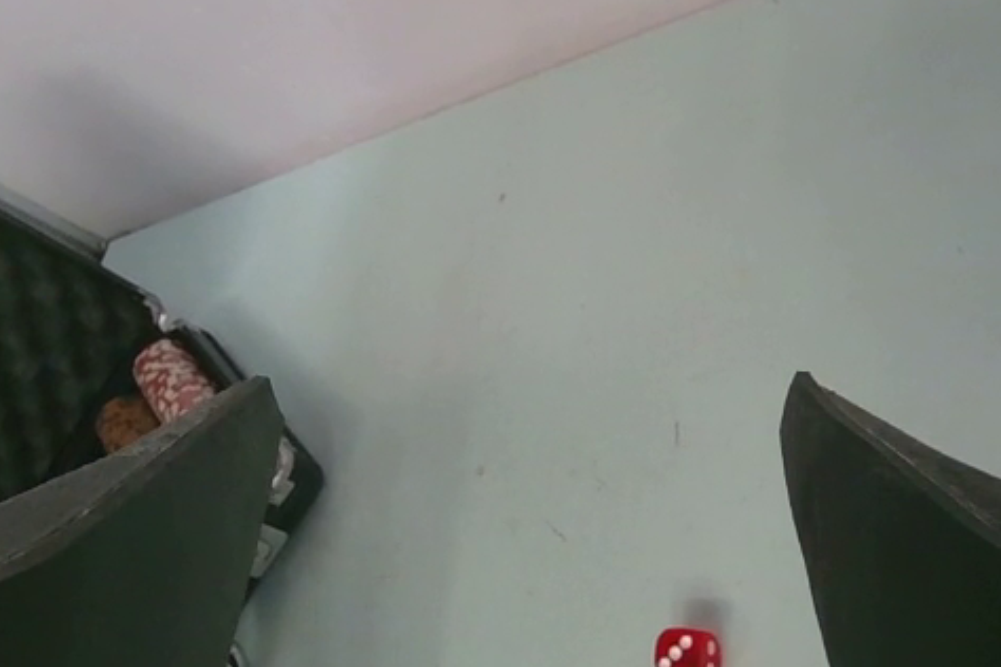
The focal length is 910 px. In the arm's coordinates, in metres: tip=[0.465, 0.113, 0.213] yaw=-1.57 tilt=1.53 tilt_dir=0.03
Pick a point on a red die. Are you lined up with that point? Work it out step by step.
Red die: at (687, 649)
Going straight down, the gripper lands at: (928, 659)
Error right in the image ≈ -0.074 m
Error up in the image ≈ 0.012 m
Image right, in the arm's axes = (cos(yaw), sin(yaw)) = (cos(-1.57), sin(-1.57)) = (0.001, -1.000)
Image up, in the arm's axes = (-sin(yaw), cos(yaw)) = (1.000, 0.001)
Move = error right × image right + error up × image up = -0.074 × (0.001, -1.000) + 0.012 × (1.000, 0.001) = (0.012, 0.074) m
Goal = tip + move = (0.465, 0.113) + (0.012, 0.074) = (0.477, 0.187) m
Distance to move = √(0.012² + 0.074²) = 0.075 m
Lined up (within 0.02 m)? 0.075 ≥ 0.02, so no
